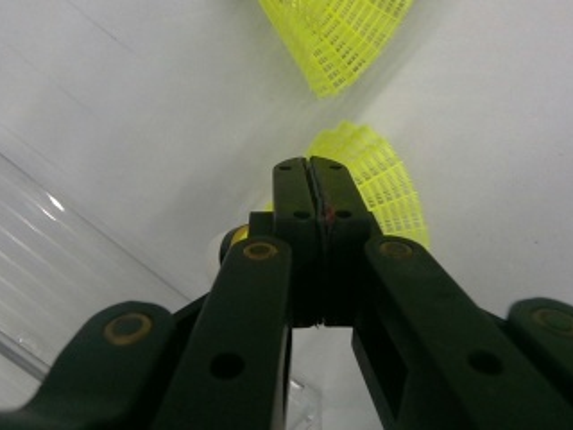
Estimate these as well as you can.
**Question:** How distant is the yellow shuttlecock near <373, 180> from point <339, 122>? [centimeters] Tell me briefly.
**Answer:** distance from point <339, 122> to the yellow shuttlecock near <373, 180> is roughly 2.6 cm

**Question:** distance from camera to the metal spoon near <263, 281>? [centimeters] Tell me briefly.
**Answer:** This image doesn't seem to have a metal spoon in it.

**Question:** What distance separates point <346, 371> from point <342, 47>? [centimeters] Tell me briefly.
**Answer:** The distance separating point <346, 371> and point <342, 47> is roughly 13.7 cm.

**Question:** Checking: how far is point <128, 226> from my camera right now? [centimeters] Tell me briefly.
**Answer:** The estimated depth of point <128, 226> from the camera is 16.9 cm.

